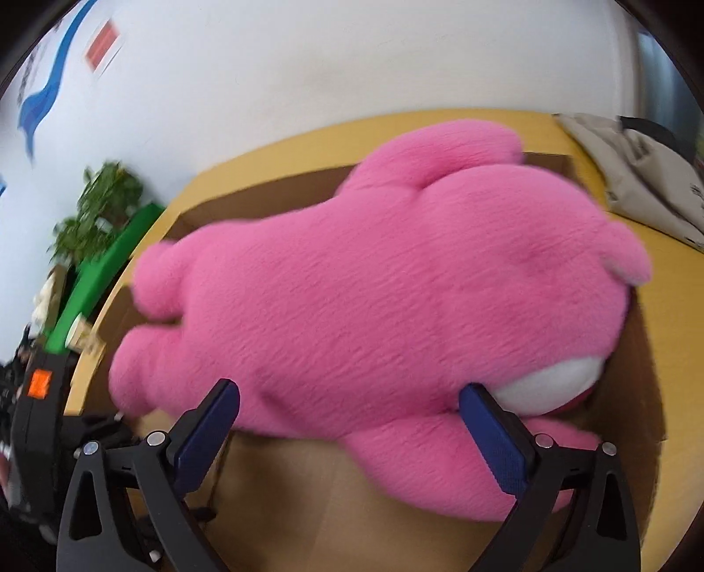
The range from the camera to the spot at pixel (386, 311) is 11 centimeters.
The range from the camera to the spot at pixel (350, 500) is 14 centimeters.
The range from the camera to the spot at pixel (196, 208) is 30 centimeters.
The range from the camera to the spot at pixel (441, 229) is 11 centimeters.
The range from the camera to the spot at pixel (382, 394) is 11 centimeters.
